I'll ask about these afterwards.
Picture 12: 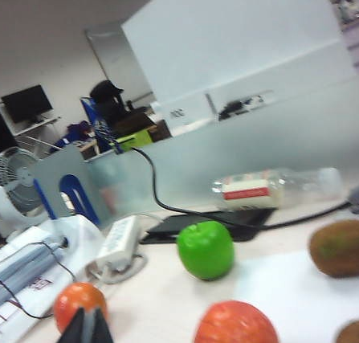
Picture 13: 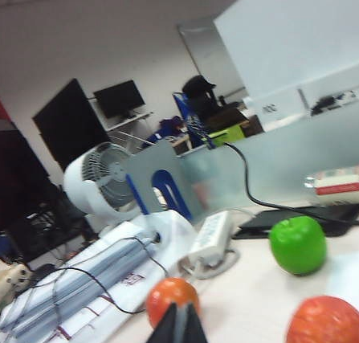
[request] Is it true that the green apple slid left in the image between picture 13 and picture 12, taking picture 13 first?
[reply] yes
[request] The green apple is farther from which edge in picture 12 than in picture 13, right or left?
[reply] right
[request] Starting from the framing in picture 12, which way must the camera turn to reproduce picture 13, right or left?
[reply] left
